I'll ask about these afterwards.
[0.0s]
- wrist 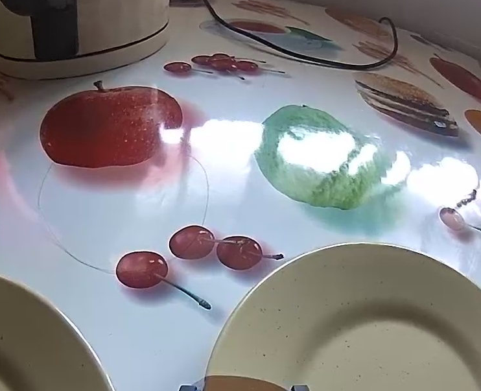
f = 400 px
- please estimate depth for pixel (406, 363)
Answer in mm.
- Approx. 134 mm.
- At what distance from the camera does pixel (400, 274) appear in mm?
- Approx. 151 mm.
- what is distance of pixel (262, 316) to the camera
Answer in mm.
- Approx. 129 mm.
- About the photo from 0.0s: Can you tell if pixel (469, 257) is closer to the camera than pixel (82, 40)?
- Yes.
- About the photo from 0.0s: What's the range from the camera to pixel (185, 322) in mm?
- Approx. 143 mm.
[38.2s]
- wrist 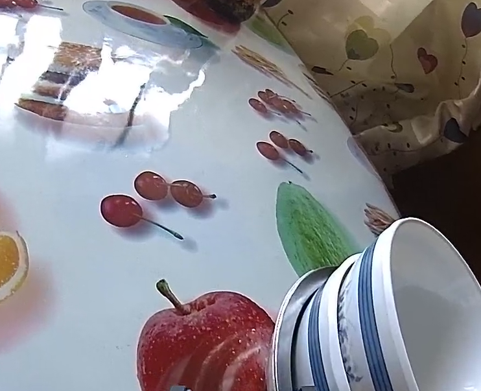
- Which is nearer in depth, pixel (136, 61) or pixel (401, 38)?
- Pixel (136, 61).
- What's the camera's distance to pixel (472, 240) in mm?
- Approx. 897 mm.
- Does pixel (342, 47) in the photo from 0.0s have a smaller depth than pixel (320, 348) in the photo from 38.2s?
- No.
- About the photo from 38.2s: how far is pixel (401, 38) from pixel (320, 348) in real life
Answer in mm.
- Approx. 648 mm.
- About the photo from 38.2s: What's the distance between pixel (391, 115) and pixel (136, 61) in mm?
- Approx. 526 mm.
